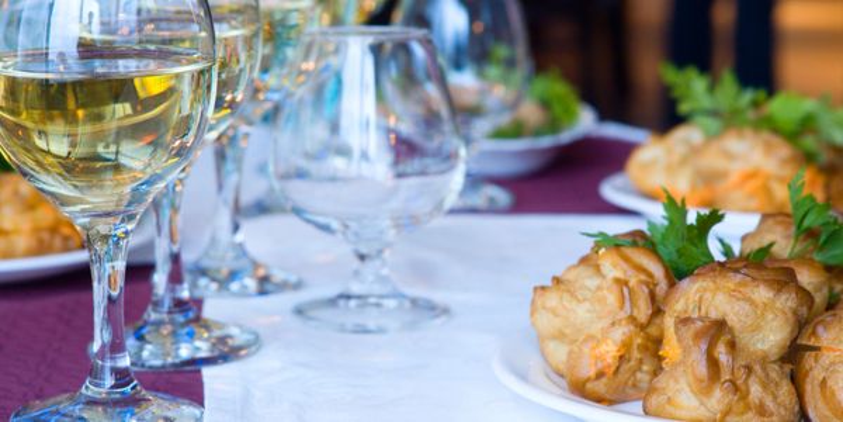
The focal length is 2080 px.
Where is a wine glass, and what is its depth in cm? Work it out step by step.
Pixel: (368, 162)
Opposite edges: (366, 27), (371, 331)
Size in the image = √((371 − 366)² + (331 − 27)²) = 304 px
Physical size ≈ 13.0 cm
Depth = focal length × physical size ÷ size in the image = 2080 × 13.0 ÷ 304 = 88.9 cm
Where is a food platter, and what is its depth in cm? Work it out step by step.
Pixel: (654, 208)
Opposite edges: (600, 187), (753, 227)
Size in the image = √((753 − 600)² + (227 − 187)²) = 158 px
Physical size ≈ 8.0 cm
Depth = focal length × physical size ÷ size in the image = 2080 × 8.0 ÷ 158 = 105.3 cm
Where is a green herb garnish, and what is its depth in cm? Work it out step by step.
Pixel: (753, 110)
Opposite edges: (665, 83), (842, 134)
Size in the image = √((842 − 665)² + (134 − 83)²) = 184 px
Physical size ≈ 9.6 cm
Depth = focal length × physical size ÷ size in the image = 2080 × 9.6 ÷ 184 = 108.5 cm
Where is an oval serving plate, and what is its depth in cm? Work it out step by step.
Pixel: (527, 149)
Opposite edges: (469, 170), (596, 123)
Size in the image = √((596 − 469)² + (170 − 123)²) = 135 px
Physical size ≈ 7.9 cm
Depth = focal length × physical size ÷ size in the image = 2080 × 7.9 ÷ 135 = 121.7 cm
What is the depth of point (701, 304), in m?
0.753
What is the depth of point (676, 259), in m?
0.798
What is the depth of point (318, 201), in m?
0.893
